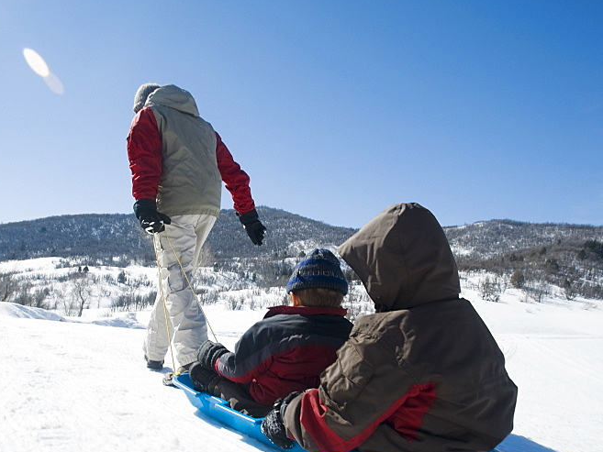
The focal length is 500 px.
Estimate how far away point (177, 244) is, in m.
2.958
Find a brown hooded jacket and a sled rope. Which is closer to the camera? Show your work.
Brown hooded jacket: pixel (407, 358), depth ≈ 134.6 cm
Sled rope: pixel (162, 293), depth ≈ 291.2 cm
Comparison: 134.6 < 291.2
Answer: brown hooded jacket
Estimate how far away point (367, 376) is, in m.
1.375
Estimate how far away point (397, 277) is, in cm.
143.2
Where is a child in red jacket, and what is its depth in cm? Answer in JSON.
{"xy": [281, 341], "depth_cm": 184.2}
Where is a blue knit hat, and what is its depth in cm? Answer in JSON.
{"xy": [318, 273], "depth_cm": 191.9}
